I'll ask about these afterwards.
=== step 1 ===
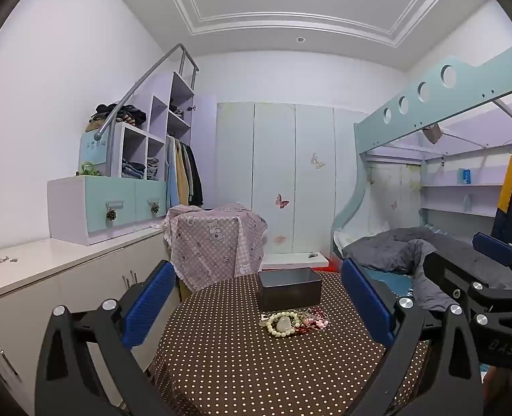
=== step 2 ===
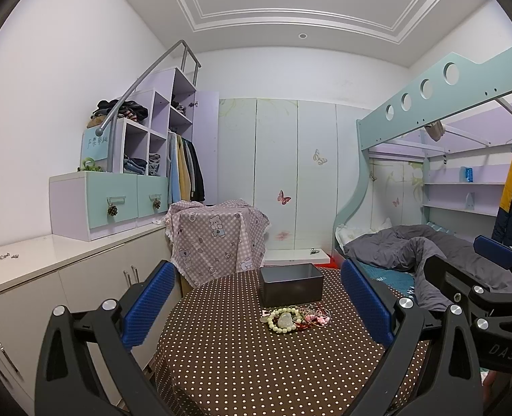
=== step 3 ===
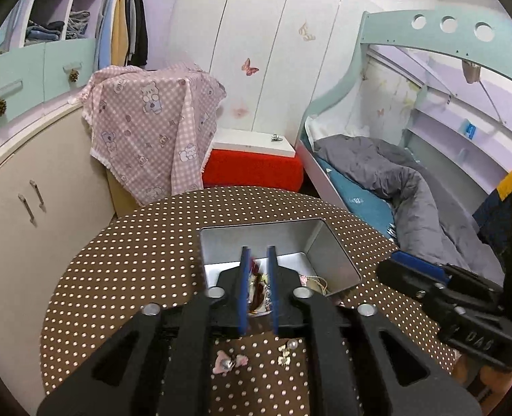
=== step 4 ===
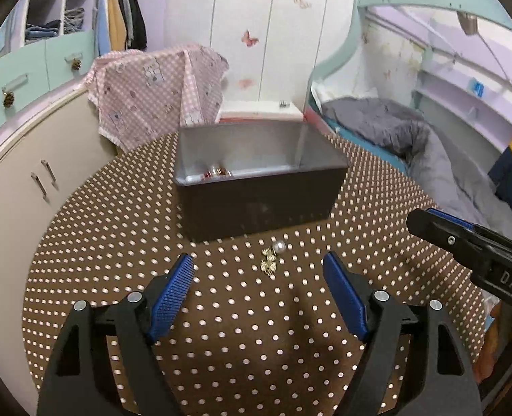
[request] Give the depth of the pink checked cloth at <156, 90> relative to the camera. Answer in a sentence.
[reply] From the viewpoint of this photo, the pink checked cloth at <156, 90> is 0.68m away.
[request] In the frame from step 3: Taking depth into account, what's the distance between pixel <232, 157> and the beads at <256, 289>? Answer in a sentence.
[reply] The distance of pixel <232, 157> from the beads at <256, 289> is about 1.13m.
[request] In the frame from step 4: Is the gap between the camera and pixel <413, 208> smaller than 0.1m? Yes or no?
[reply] No
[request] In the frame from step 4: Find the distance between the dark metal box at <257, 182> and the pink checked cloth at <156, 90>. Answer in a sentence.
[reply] Going straight from the dark metal box at <257, 182> to the pink checked cloth at <156, 90> covers 0.81m.
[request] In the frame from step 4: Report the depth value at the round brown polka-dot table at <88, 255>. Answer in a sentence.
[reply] The camera's distance to the round brown polka-dot table at <88, 255> comes out to 0.14m.
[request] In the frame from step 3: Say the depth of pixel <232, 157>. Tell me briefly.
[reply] Pixel <232, 157> lies at roughly 1.25m from the camera.
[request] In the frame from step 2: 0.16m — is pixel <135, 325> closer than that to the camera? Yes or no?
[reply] Yes
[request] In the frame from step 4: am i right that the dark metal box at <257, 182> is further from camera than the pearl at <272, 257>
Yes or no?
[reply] No
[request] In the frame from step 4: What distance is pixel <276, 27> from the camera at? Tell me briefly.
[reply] The camera is separated from pixel <276, 27> by 1.02m.
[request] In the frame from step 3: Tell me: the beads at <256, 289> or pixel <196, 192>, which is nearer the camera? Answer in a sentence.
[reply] Of the beads at <256, 289> and pixel <196, 192>, the shallower in depth is the beads at <256, 289>.
